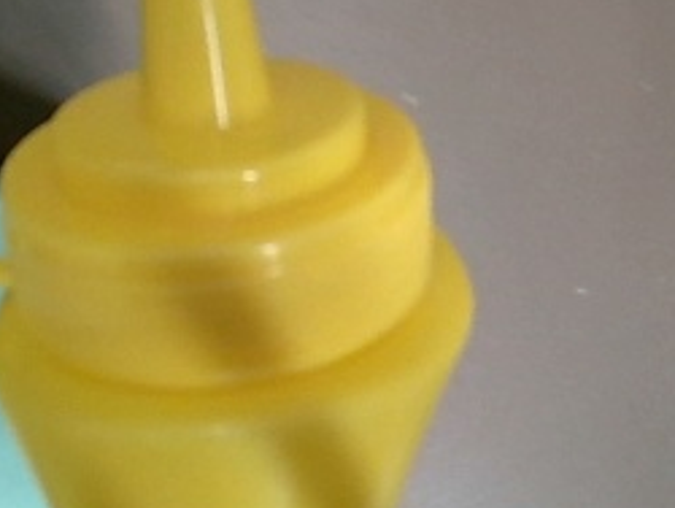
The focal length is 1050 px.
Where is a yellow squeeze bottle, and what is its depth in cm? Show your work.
Pixel: (233, 320)
Endpoints: (10, 241), (441, 391)
Span in the image = √((441 − 10)² + (391 − 241)²) = 456 px
Physical span ≈ 4.4 cm
Distance from the camera = focal length × physical span ÷ span in the image = 1050 × 4.4 ÷ 456 = 10.1 cm
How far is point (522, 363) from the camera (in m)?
0.379
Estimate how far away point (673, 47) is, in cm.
30.1
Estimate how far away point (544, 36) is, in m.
0.277
